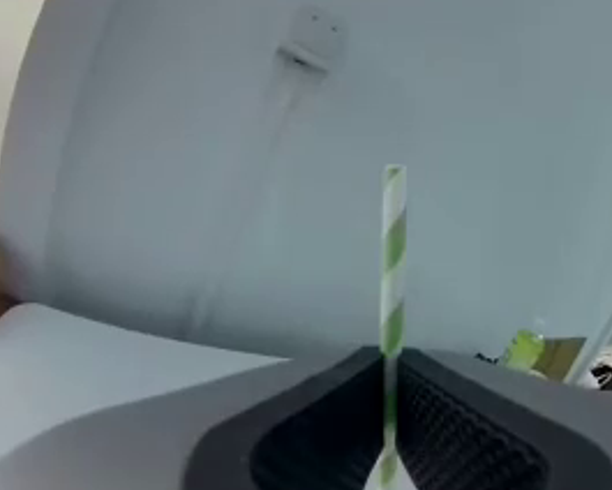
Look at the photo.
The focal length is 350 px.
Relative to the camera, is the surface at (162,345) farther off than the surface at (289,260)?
No

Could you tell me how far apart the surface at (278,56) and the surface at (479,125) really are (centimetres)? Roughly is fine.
43

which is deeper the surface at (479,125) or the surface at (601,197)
surface at (601,197)

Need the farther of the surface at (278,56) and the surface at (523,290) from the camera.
surface at (523,290)

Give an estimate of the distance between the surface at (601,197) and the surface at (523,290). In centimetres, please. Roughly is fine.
44

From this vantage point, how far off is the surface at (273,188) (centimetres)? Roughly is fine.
57

